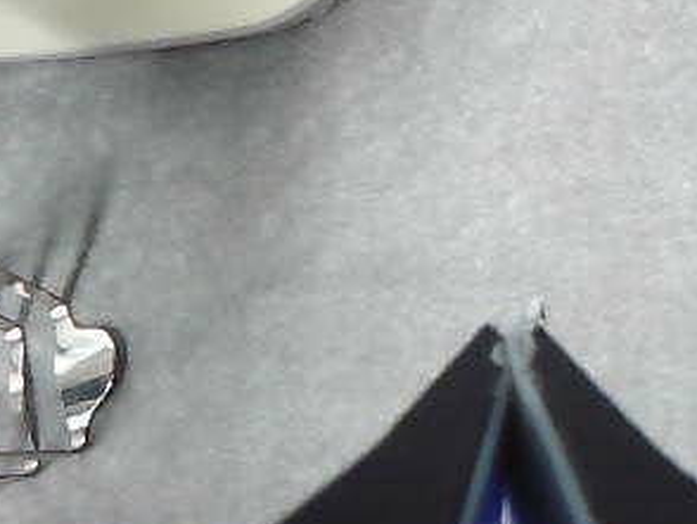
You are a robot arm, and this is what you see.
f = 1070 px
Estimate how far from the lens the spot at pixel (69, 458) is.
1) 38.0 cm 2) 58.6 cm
1)
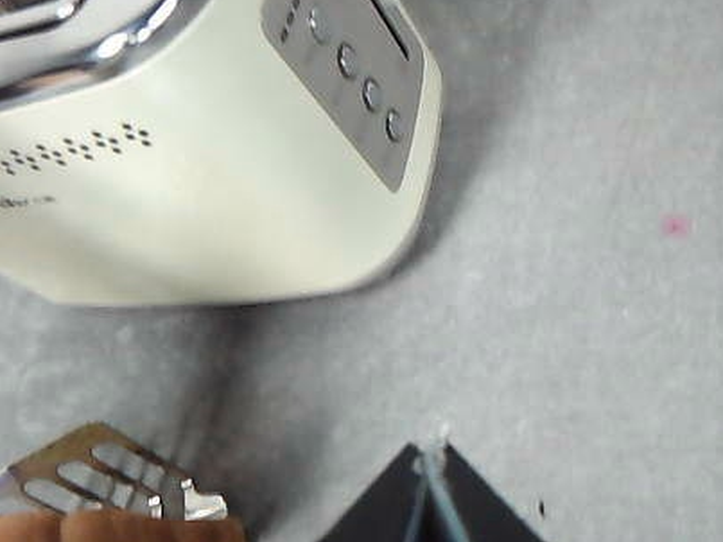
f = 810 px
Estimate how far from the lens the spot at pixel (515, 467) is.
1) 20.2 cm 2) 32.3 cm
2)
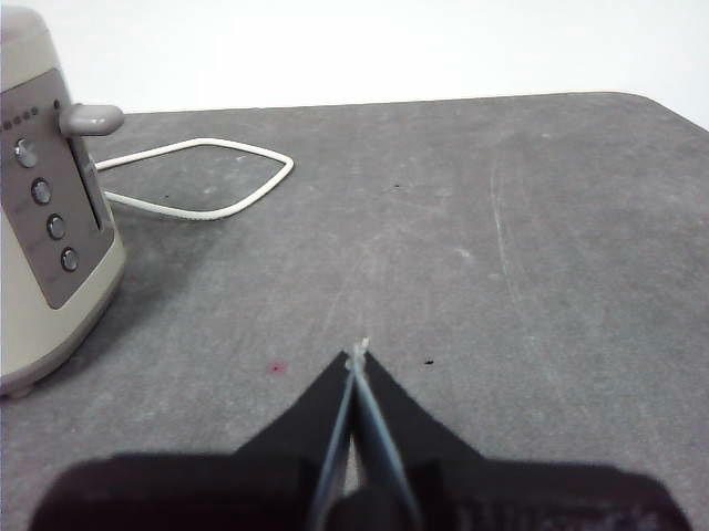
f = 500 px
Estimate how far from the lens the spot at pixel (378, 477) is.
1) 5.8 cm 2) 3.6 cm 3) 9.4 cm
3)
